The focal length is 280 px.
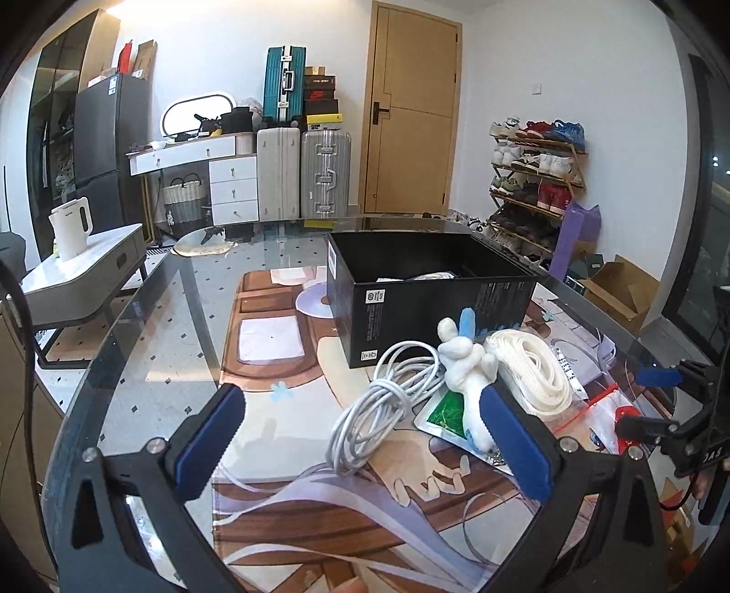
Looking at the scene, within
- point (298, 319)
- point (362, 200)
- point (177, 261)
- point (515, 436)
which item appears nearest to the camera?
point (515, 436)

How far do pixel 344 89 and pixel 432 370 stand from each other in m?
2.484

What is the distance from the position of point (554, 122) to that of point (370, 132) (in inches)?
59.55

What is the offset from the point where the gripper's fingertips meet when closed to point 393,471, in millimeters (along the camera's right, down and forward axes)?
(18, 63, 11)

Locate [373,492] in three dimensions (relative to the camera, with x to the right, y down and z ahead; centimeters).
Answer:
(0.6, 10.4, 12.9)

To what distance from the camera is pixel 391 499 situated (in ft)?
0.413

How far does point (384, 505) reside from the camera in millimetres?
122

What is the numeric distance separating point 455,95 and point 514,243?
1.632m

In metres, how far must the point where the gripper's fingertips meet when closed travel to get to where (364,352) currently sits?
0.080

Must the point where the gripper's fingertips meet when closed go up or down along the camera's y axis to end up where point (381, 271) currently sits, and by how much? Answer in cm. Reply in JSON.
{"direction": "up", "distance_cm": 7.0}

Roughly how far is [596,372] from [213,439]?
1.072ft

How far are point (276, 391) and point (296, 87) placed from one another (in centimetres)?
201.4

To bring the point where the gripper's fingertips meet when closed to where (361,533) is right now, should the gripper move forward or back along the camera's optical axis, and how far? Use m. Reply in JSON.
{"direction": "back", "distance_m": 0.023}

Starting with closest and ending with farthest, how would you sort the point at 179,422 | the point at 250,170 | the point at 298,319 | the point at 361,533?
the point at 361,533 → the point at 179,422 → the point at 298,319 → the point at 250,170

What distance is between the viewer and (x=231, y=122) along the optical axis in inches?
57.24

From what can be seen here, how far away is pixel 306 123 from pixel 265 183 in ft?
1.708

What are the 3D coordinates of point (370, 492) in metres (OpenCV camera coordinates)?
(0.004, 0.104, 0.129)

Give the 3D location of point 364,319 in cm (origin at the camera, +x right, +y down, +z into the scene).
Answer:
(0.0, 1.1, 19.4)

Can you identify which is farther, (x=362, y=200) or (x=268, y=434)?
(x=362, y=200)

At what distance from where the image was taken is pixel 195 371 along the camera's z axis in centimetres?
19.7

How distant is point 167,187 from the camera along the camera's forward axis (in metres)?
1.565

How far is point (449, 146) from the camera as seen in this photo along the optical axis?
2.339 m

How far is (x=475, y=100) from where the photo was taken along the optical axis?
1892 mm

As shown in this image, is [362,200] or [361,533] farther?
[362,200]

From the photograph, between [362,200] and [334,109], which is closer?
[334,109]

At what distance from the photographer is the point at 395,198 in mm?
2504

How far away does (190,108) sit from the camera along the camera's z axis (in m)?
1.485
